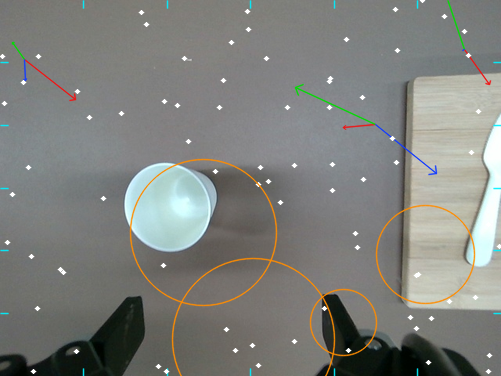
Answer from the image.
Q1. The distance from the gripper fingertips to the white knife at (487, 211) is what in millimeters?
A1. 283 mm

